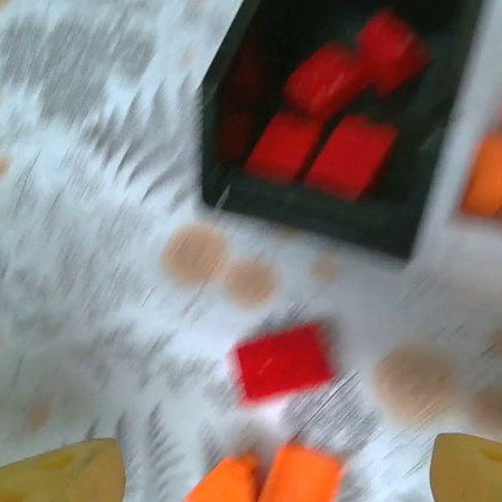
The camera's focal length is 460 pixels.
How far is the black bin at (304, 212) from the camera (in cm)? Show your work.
Real size ≈ 11.8 cm
Edge pixels: (210, 66), (445, 131)
Apparent size = √((445 - 210)² + (131 - 66)²) = 244 px
Depth = focal length · real size / apparent size = 460 · 11.8 / 244 = 22.2 cm
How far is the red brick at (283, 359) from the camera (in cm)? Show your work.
Real size ≈ 3.2 cm
Edge pixels: (275, 331), (293, 393)
Apparent size = √((293 - 275)² + (393 - 331)²) = 65 px
Depth = focal length · real size / apparent size = 460 · 3.2 / 65 = 22.6 cm
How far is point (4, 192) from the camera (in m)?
0.33
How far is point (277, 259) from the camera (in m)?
0.27
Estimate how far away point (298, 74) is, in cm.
28.7
